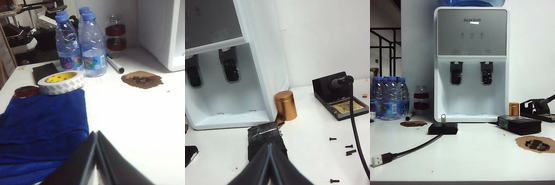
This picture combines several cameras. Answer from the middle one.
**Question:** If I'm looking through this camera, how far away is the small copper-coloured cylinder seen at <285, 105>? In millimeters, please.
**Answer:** 461

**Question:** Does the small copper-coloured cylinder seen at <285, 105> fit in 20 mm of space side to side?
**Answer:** no

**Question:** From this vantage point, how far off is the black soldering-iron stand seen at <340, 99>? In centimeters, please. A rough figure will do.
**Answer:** 49

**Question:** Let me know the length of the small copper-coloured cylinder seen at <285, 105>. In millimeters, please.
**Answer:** 75

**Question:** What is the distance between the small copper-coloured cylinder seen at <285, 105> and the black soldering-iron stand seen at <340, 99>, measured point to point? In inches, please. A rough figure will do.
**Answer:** 6

